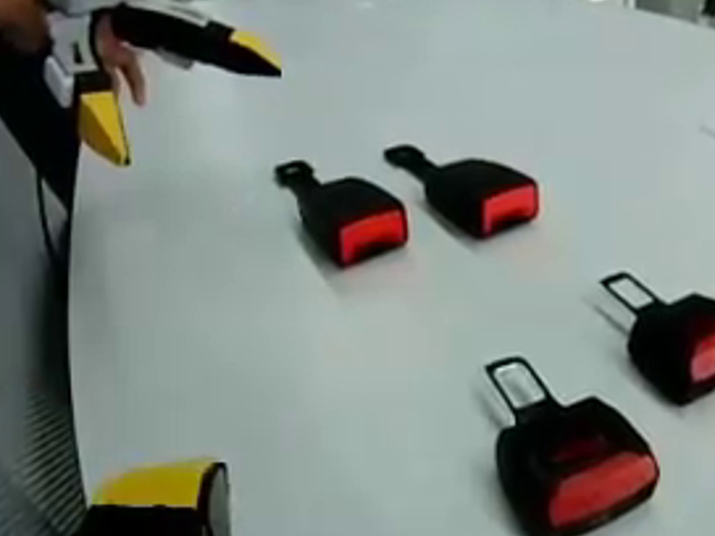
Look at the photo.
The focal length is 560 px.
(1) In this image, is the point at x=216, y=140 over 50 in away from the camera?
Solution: No.
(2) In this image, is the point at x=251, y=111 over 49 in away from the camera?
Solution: No.
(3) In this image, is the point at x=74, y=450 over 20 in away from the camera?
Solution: No.
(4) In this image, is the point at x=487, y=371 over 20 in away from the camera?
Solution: No.
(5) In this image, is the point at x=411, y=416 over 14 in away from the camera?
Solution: No.
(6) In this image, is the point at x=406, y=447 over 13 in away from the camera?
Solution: No.
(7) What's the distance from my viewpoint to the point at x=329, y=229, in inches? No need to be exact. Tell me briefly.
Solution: Depth: 14 in.
